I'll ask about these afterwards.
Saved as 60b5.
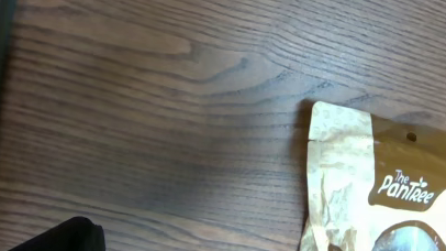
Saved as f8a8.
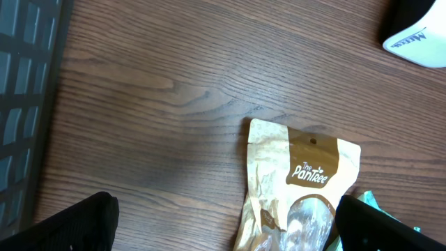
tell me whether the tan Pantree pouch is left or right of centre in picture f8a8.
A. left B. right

B.

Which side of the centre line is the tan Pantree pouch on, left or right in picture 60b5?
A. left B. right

B.

